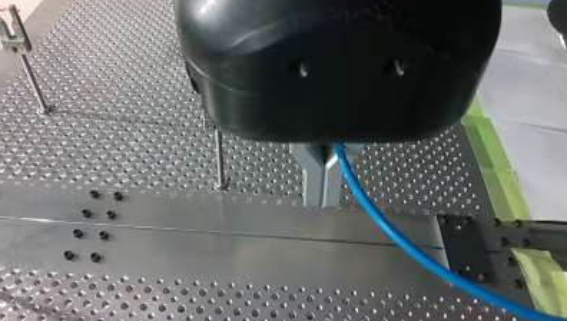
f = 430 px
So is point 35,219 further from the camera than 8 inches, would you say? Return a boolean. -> True
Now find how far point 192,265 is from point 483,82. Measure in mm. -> Approximately 619 millimeters
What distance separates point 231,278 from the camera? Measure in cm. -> Approximately 50.1 centimeters
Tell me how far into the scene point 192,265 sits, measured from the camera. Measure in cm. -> Approximately 50.9 centimeters
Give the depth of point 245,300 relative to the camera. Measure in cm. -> Approximately 48.3 centimeters
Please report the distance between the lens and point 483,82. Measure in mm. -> Approximately 804 millimeters
